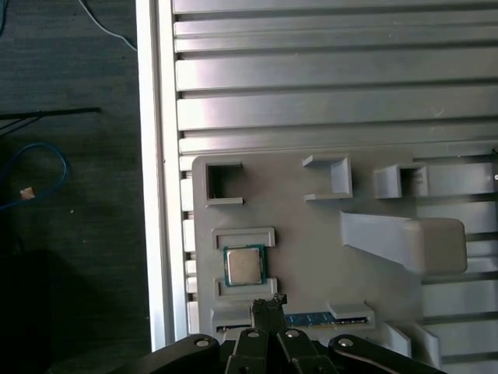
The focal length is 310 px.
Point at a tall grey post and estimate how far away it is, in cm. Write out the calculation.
Position in the image: (405, 238)
Edges: (401, 265), (404, 217)
Size in the image = sqrt((404 - 401)^2 + (265 - 217)^2) = 48 px
Real size ≈ 2.8 cm
Distance from the camera = focal length * real size / size in the image = 310 * 2.8 / 48 = 18.1 cm
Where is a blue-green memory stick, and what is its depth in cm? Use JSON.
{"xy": [323, 319], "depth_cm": 28.2}
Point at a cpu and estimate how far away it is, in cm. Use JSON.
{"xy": [244, 266], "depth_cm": 28.3}
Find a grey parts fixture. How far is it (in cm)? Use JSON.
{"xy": [311, 249], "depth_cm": 29.8}
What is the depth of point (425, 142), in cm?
31.3
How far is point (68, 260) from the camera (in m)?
1.125
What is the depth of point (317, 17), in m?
0.314
